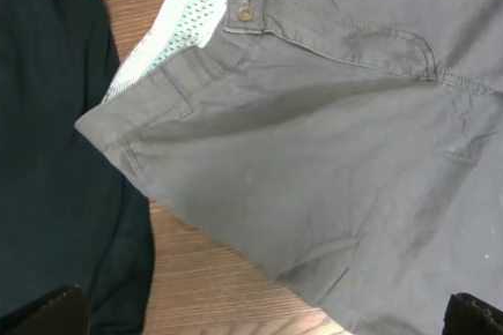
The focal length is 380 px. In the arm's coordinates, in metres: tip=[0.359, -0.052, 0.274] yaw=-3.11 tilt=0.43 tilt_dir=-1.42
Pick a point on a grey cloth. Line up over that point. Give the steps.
Grey cloth: pixel (371, 139)
Where the gripper would land: (283, 199)
Offset right in the picture ~ 0.086 m
Offset up in the picture ~ 0.060 m
Picture right, in the arm's axes = (cos(yaw), sin(yaw)) = (cos(-3.11), sin(-3.11)) = (-1.000, -0.032)
Picture up, in the arm's axes = (-sin(yaw), cos(yaw)) = (0.032, -1.000)
Move = offset right * picture right + offset up * picture up = 0.086 * (-1.000, -0.032) + 0.060 * (0.032, -1.000) = (-0.084, -0.063) m
New position = tip + move = (0.359, -0.052) + (-0.084, -0.063) = (0.275, -0.115) m
Length of the move = sqrt((-0.084)**2 + (-0.063)**2) = 0.105 m
Lined up already (within 0.02 m)? 0.105 >= 0.02, so no
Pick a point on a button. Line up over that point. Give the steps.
Button: pixel (245, 12)
Where the gripper would land: (283, 199)
Offset right in the picture ~ -0.039 m
Offset up in the picture ~ 0.185 m
Picture right, in the arm's axes = (cos(yaw), sin(yaw)) = (cos(-3.11), sin(-3.11)) = (-1.000, -0.032)
Picture up, in the arm's axes = (-sin(yaw), cos(yaw)) = (0.032, -1.000)
Move = offset right * picture right + offset up * picture up = -0.039 * (-1.000, -0.032) + 0.185 * (0.032, -1.000) = (0.045, -0.184) m
New position = tip + move = (0.359, -0.052) + (0.045, -0.184) = (0.404, -0.236) m
Length of the move = sqrt(0.045**2 + (-0.184)**2) = 0.189 m
Lined up already (within 0.02 m)? 0.189 >= 0.02, so no
